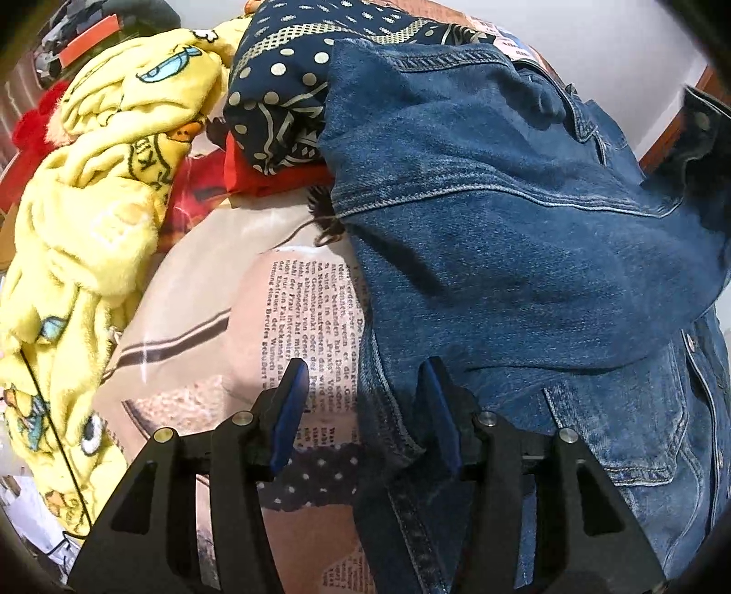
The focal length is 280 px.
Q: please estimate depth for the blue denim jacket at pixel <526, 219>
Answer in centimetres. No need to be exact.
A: Looks like 10 cm.
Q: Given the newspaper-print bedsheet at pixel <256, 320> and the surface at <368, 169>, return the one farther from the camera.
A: The newspaper-print bedsheet at pixel <256, 320> is the farther one.
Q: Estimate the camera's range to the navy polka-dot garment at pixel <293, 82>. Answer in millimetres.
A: Close to 110 mm.
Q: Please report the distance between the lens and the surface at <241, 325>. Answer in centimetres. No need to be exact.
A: It's about 13 cm away.
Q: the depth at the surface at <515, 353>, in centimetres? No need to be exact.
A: It's about 10 cm away.
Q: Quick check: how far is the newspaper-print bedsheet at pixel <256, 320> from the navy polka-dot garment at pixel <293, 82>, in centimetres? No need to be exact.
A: Roughly 12 cm in a straight line.
